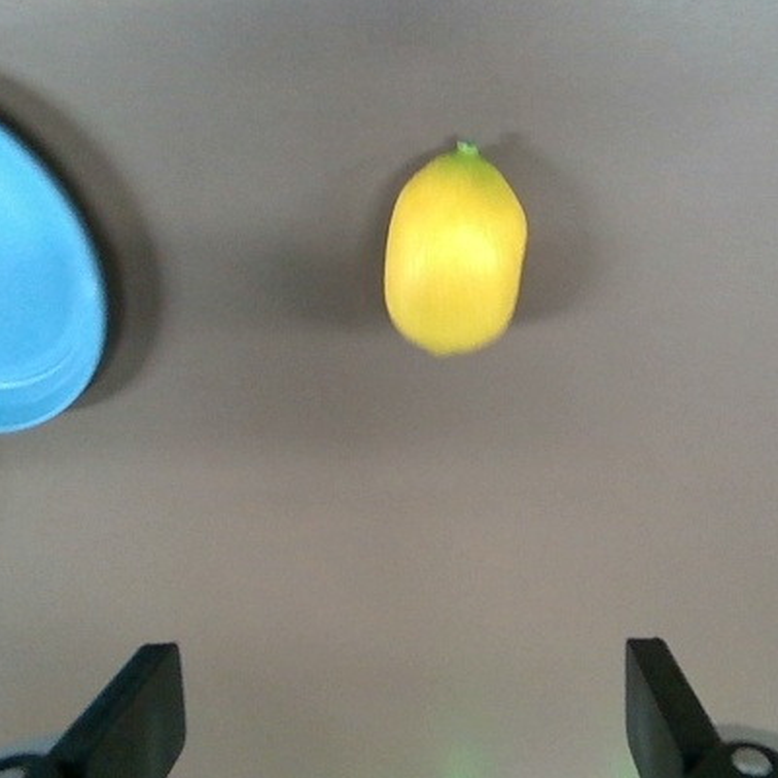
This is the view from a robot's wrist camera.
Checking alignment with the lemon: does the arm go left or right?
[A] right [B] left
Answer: [A] right
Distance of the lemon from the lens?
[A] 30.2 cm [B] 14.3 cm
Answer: [A] 30.2 cm
